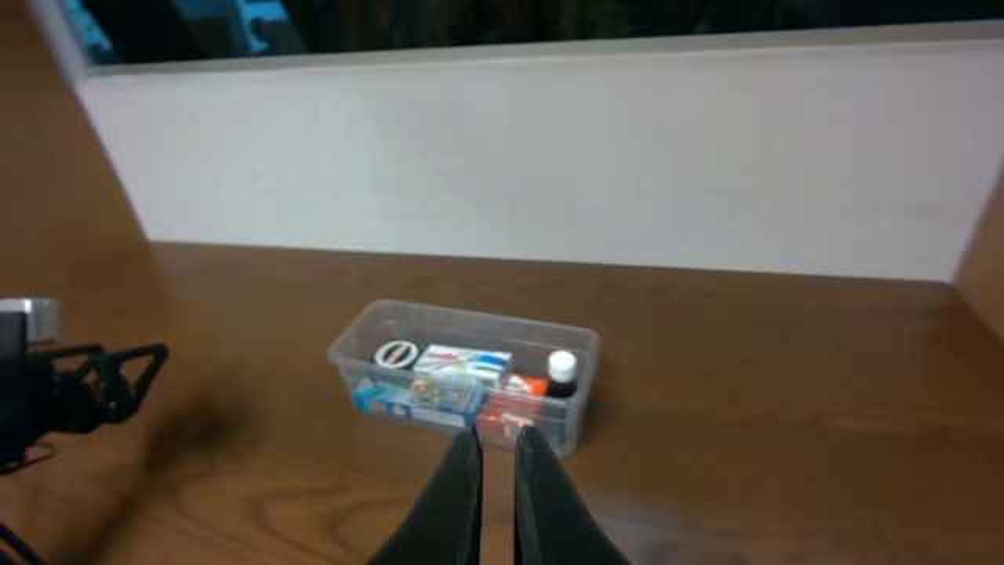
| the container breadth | 154 millimetres. |
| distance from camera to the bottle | 563 millimetres. |
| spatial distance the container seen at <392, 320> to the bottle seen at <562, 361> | 267 millimetres. |
